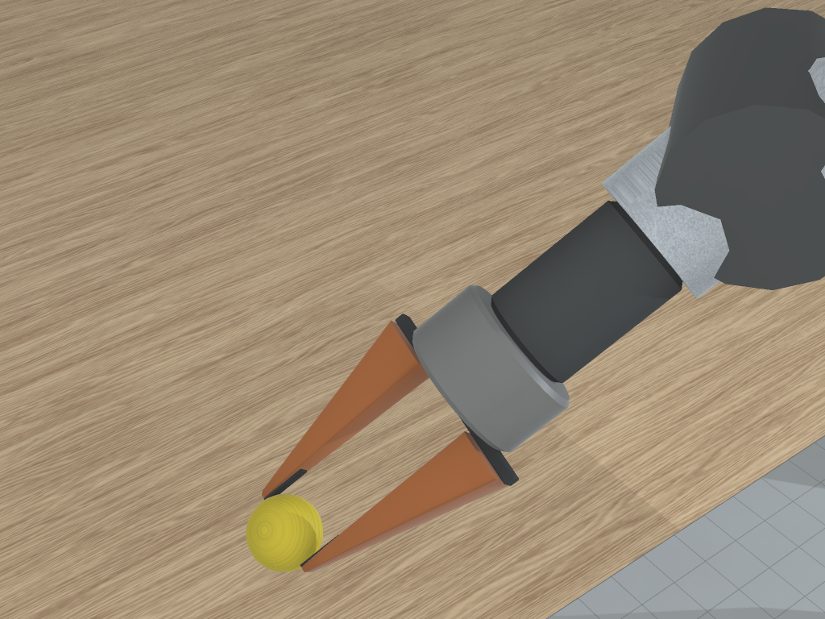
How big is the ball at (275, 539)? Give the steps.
True span: about 3.9 cm
Opposite edges: (256, 560), (310, 504)
Apparent span = sqrt((310 - 256)^2 + (560 - 504)^2) = 78 px
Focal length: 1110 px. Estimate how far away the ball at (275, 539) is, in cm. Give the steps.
Depth = focal length * true span / apparent span = 1110 * 3.9 / 78 = 55.5 cm
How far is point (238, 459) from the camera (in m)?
2.216
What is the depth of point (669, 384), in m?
2.328
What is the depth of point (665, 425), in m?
2.232
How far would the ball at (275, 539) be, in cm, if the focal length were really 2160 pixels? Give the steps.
Depth = focal length * true span / apparent span = 2160 * 3.9 / 78 = 108.0 cm
